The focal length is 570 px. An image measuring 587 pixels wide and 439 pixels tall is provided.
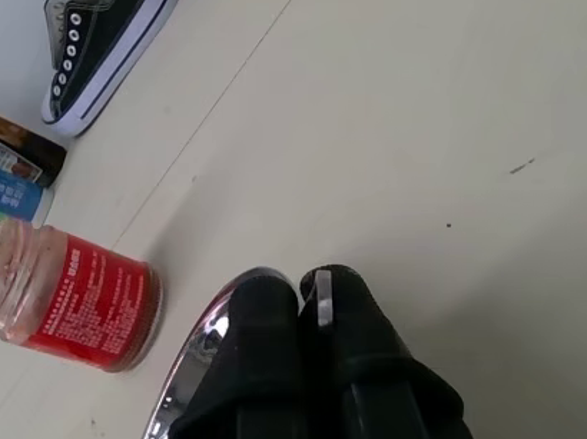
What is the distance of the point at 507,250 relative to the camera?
0.424 ft

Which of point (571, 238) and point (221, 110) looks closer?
point (571, 238)

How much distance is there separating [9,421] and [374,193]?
381mm

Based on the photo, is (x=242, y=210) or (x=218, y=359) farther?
(x=242, y=210)

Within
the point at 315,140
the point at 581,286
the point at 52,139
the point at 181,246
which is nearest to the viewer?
the point at 581,286

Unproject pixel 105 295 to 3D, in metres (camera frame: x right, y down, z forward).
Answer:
(-0.085, 0.034, 0.249)

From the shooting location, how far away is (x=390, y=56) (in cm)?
20.5

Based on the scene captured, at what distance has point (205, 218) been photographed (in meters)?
0.273

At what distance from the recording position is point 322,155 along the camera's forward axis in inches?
8.36

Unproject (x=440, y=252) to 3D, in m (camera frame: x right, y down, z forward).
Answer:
(0.036, 0.008, 0.144)

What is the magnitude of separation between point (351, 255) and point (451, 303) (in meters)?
0.044

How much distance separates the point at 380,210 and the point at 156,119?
27.9cm

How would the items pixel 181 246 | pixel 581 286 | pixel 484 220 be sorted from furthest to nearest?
pixel 181 246 > pixel 484 220 > pixel 581 286

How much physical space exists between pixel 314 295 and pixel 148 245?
0.826ft

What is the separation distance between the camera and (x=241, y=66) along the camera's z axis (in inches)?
12.42

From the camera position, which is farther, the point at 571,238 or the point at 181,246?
the point at 181,246

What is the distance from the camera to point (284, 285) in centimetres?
8.9

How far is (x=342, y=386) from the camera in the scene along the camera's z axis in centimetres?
6.5

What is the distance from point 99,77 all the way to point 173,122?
0.743ft

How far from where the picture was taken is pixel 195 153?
316mm

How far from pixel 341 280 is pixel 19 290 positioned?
0.632 ft

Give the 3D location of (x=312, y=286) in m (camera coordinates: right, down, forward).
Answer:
(0.003, 0.010, 0.087)

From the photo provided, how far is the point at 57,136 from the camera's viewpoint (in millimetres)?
683
